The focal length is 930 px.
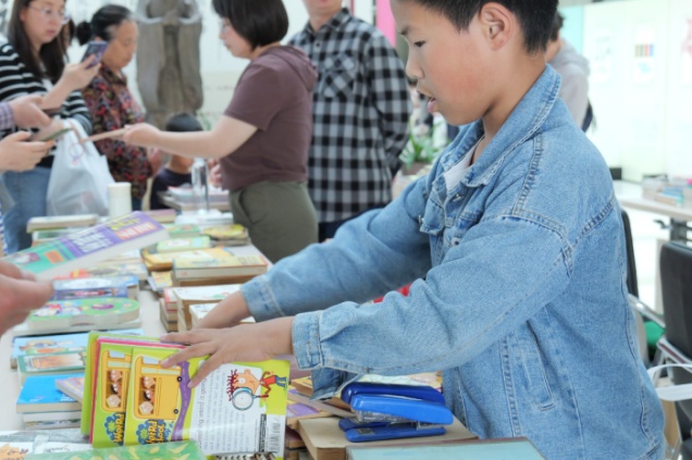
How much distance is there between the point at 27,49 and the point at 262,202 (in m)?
1.15

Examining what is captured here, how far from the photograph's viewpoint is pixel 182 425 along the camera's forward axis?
1213 mm

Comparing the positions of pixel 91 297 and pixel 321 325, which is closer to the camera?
pixel 321 325

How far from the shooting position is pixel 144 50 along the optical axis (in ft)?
20.0

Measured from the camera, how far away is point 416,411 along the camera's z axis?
3.99 feet

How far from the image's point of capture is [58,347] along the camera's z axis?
1.73 m

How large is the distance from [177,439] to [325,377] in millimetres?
219

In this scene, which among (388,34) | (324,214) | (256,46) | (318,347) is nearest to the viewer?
(318,347)

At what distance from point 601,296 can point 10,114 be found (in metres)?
2.51

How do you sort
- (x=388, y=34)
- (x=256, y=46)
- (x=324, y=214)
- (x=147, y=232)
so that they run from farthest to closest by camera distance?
(x=388, y=34), (x=324, y=214), (x=256, y=46), (x=147, y=232)

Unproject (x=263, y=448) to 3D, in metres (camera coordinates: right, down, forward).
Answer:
(-0.11, 0.29, 1.24)

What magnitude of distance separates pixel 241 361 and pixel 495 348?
327mm

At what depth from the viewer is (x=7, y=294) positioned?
3.11 ft

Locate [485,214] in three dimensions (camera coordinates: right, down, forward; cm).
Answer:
(17, -2, 117)

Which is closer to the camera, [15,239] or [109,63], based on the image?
[15,239]

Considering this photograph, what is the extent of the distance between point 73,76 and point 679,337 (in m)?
2.11

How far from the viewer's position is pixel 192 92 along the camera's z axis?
6175 mm

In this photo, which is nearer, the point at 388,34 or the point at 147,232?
the point at 147,232

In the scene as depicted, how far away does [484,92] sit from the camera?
124 centimetres

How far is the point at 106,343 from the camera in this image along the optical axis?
1198mm

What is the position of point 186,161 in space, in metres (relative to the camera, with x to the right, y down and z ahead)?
(-0.84, -0.36, 4.87)

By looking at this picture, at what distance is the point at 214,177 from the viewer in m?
3.83

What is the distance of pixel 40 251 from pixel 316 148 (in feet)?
6.78
